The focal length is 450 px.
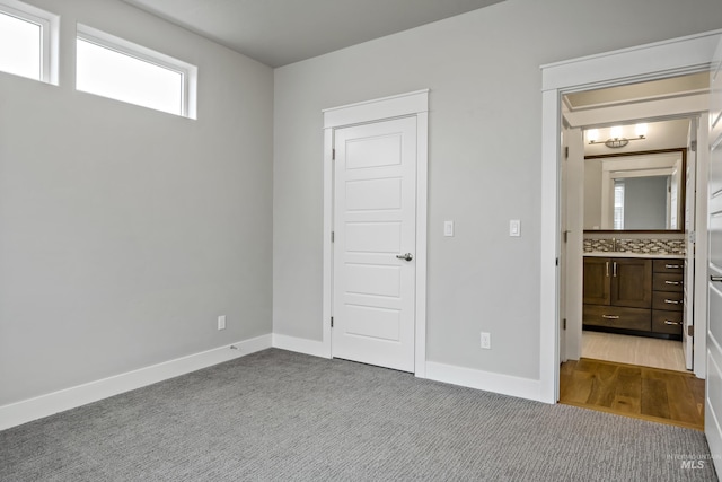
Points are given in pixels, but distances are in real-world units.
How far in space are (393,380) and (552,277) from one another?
53.6 inches

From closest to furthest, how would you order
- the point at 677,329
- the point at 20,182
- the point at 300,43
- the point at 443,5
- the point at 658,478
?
the point at 658,478
the point at 20,182
the point at 443,5
the point at 300,43
the point at 677,329

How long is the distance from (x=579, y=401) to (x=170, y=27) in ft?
13.0

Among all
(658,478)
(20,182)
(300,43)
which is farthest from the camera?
(300,43)

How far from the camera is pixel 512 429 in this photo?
252 cm

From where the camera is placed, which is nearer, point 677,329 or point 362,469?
point 362,469

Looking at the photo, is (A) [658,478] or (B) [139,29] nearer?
(A) [658,478]

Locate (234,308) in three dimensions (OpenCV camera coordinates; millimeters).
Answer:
(-1126, 601, 3967)

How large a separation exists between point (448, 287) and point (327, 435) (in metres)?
1.43

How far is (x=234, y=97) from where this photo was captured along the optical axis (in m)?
3.94

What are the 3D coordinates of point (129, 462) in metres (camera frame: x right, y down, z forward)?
(-1.11, 1.06, 2.14)

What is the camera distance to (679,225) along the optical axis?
501cm

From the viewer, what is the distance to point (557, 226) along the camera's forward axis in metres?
2.93

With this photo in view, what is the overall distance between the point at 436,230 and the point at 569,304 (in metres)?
1.58

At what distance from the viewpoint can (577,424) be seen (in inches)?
102

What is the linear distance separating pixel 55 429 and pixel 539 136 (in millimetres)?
3409

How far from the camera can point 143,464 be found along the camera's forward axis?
83.4 inches

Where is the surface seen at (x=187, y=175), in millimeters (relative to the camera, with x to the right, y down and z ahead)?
(-1376, -520, 3551)

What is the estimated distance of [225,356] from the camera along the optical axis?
386 cm

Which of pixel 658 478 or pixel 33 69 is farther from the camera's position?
pixel 33 69

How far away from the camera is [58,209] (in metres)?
2.75

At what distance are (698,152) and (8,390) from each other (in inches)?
197

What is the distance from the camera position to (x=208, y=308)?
12.2ft
